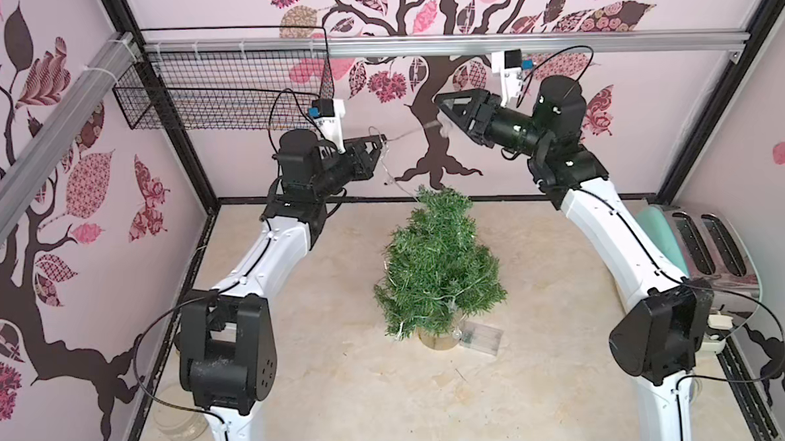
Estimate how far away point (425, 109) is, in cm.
109.4
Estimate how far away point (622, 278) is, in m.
0.602
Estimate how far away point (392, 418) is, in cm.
89.1
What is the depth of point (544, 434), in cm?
85.5
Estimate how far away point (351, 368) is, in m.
0.950
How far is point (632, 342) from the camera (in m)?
0.582
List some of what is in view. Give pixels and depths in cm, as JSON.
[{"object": "small green christmas tree", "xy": [435, 274], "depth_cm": 74.8}, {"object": "clear battery box", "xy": [480, 337], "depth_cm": 98.2}]
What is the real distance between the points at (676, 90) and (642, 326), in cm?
76.3
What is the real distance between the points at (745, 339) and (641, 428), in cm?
52.1
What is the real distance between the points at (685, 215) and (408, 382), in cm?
63.8
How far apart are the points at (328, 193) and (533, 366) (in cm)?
52.2
